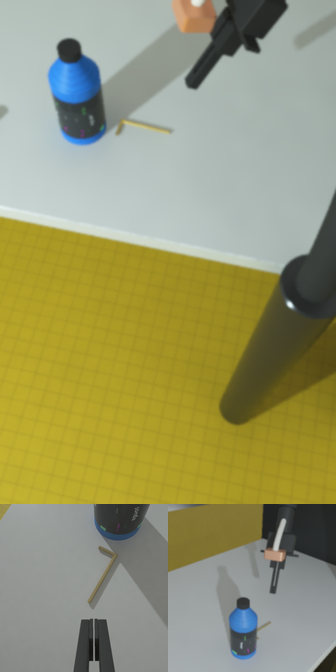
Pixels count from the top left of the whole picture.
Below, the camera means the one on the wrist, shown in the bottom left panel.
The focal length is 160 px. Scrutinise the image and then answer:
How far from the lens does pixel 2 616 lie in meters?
0.206

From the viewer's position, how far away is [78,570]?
0.211 m

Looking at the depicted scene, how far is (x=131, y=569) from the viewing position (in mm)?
205

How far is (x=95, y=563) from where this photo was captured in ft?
0.692

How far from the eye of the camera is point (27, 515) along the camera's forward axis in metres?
0.237

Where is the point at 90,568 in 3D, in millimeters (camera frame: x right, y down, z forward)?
(9, -26, 210)

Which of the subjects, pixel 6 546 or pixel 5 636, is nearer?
pixel 5 636

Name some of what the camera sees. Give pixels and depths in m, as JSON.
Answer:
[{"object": "hex key", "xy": [104, 573], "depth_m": 0.202}]

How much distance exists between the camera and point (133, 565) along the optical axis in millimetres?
206

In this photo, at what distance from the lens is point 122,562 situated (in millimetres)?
208

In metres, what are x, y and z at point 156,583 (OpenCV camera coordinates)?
(0.095, -0.005, 0.198)

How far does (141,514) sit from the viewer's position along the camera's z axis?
6.75 inches

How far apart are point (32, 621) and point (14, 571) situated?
0.242ft

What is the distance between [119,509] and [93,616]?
124 mm

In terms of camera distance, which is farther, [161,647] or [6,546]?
[6,546]

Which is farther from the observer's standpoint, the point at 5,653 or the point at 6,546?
the point at 6,546

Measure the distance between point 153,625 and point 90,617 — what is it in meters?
0.079

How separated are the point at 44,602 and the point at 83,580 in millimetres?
57
